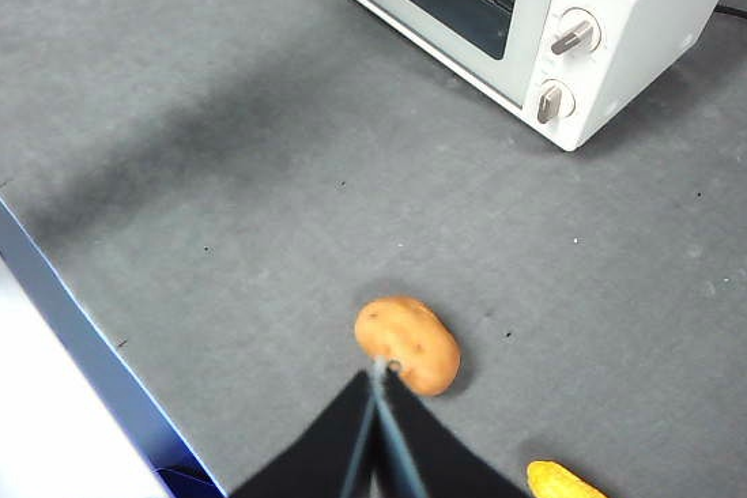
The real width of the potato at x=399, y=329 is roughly 48 millimeters.
